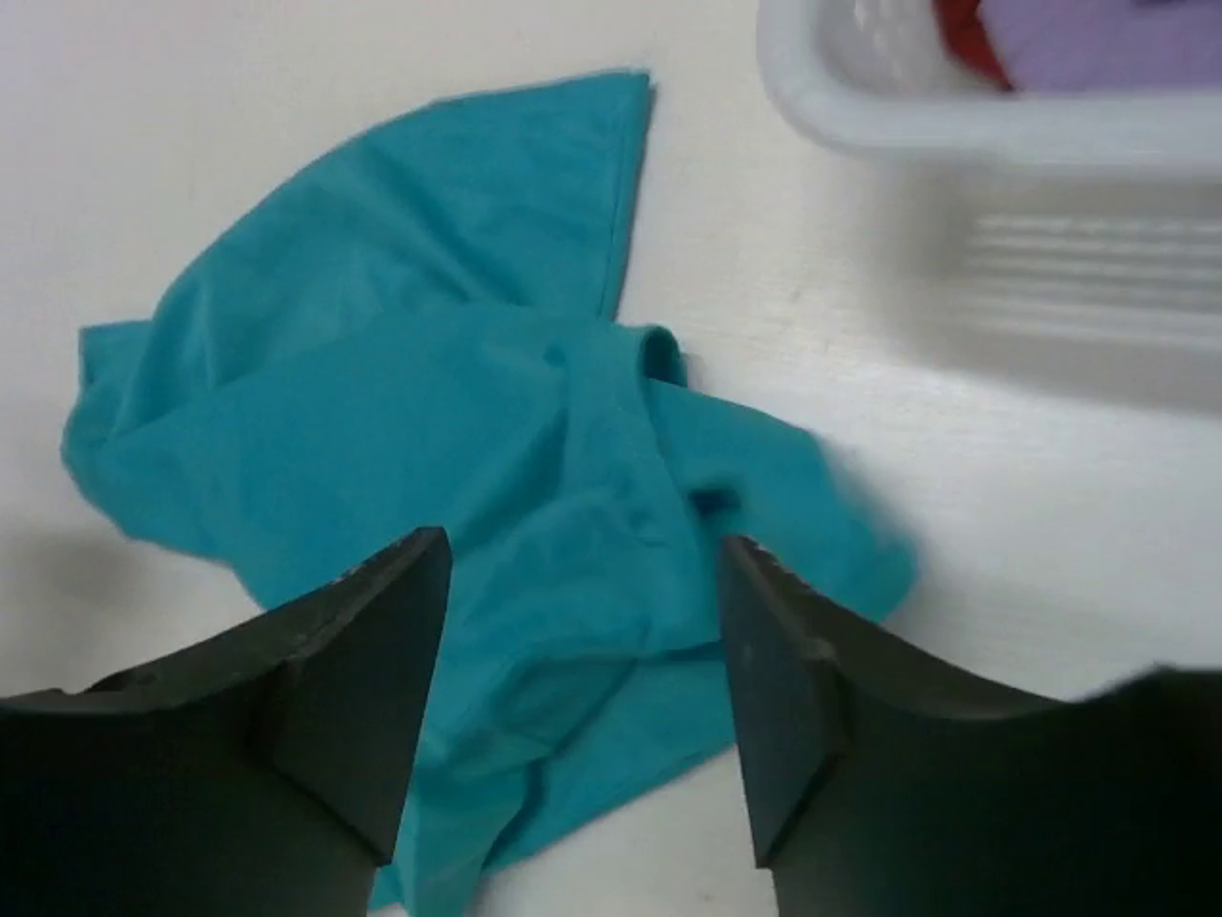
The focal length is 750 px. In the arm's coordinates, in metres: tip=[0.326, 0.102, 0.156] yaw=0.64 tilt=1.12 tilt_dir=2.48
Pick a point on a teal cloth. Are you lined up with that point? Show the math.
Teal cloth: at (392, 354)
Going straight down, the gripper lands at: (775, 571)
Error right in the picture ≈ -0.167 m
Error up in the picture ≈ 0.098 m
Picture right, in the arm's axes = (cos(yaw), sin(yaw)) = (cos(0.64), sin(0.64)) = (0.802, 0.597)
Picture up, in the arm's axes = (-sin(yaw), cos(yaw)) = (-0.597, 0.802)
Move = error right · picture right + error up · picture up = -0.167 · (0.802, 0.597) + 0.098 · (-0.597, 0.802) = (-0.192, -0.021) m
Goal = tip + move = (0.326, 0.102) + (-0.192, -0.021) = (0.134, 0.081) m
Distance to move = √((-0.192)² + (-0.021)²) = 0.193 m
Lined up (within 0.02 m)? 0.193 ≥ 0.02, so no
